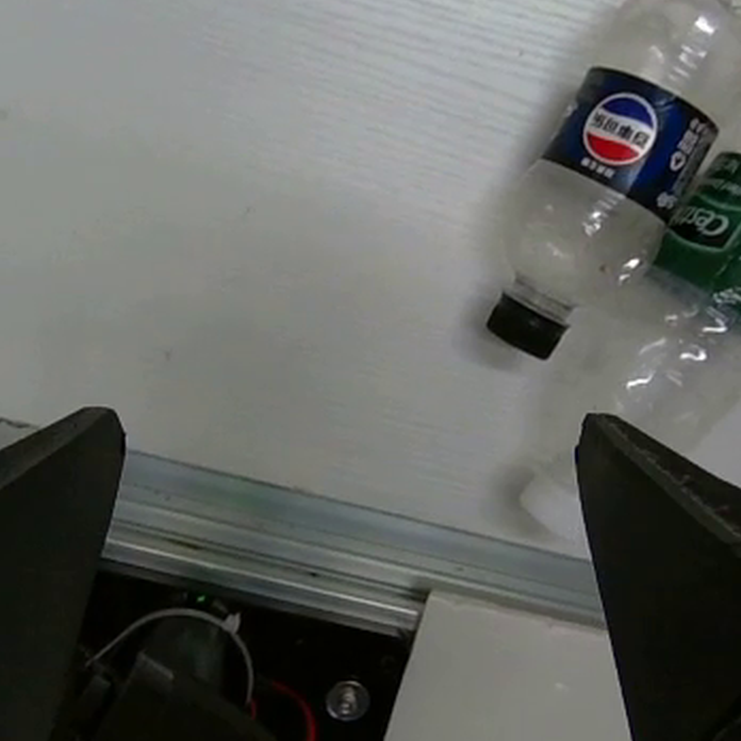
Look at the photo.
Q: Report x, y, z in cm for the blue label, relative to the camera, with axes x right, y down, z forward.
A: (9.5, -7.5, 31.1)
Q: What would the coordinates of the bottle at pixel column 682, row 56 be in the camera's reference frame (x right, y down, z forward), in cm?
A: (11.3, -10.3, 30.5)
